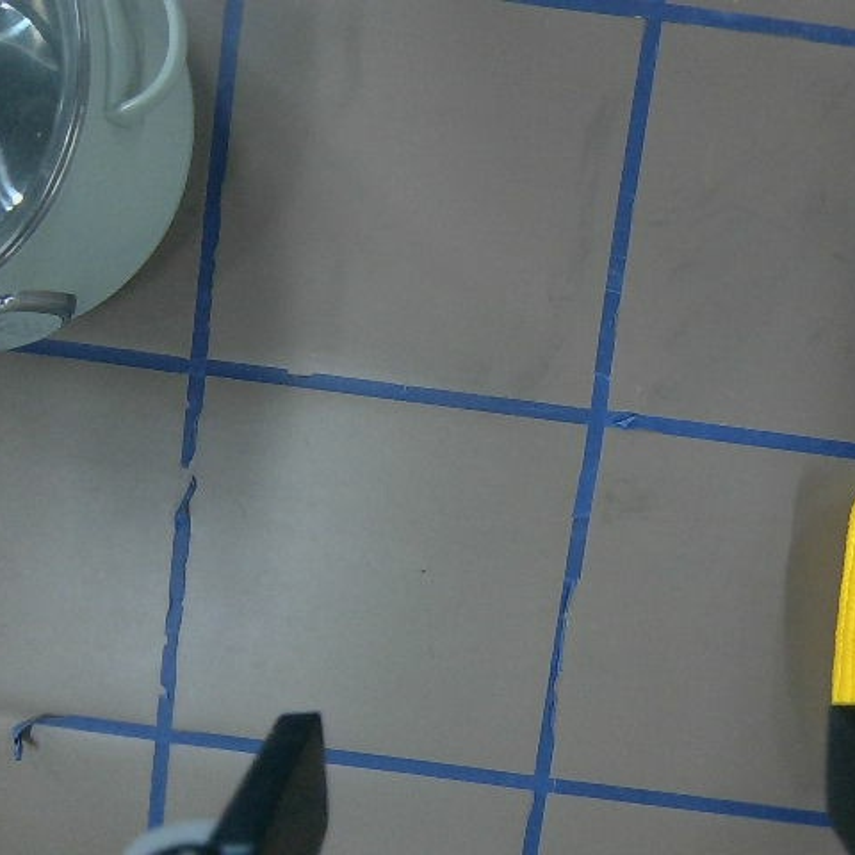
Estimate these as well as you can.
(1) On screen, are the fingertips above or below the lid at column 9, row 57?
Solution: The fingertips appear below the lid at column 9, row 57 in the shot.
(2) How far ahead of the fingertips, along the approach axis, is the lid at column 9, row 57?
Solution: Roughly 10.5 in.
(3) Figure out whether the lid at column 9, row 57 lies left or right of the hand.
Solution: Going by the photo, left.
